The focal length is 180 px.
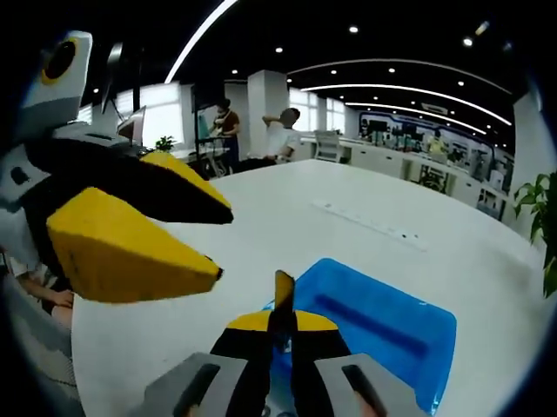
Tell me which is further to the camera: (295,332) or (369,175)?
(369,175)

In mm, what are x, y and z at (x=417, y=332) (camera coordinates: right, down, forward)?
(145, 119, 127)

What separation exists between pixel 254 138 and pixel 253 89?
1.121 meters

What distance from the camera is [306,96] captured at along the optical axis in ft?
14.902

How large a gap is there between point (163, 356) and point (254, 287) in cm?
14.8

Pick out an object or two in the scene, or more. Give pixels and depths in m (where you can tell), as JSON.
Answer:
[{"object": "tweezers", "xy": [285, 291]}, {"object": "container", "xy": [383, 326], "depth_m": 0.154}]

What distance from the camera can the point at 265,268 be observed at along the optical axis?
10.15 inches

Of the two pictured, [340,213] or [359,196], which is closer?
[340,213]

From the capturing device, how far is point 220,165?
2119 mm

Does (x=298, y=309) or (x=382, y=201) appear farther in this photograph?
(x=382, y=201)

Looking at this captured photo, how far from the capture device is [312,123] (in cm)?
504.5

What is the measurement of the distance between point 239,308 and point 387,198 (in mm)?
526

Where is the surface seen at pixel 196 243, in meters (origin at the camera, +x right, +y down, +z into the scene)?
(-0.155, 0.042, 0.311)

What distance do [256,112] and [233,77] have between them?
4.267 feet

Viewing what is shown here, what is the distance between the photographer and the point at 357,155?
7.490 feet

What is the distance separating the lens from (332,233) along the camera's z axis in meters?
0.337

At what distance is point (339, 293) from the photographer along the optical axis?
0.614ft

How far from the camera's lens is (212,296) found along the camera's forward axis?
0.208 metres
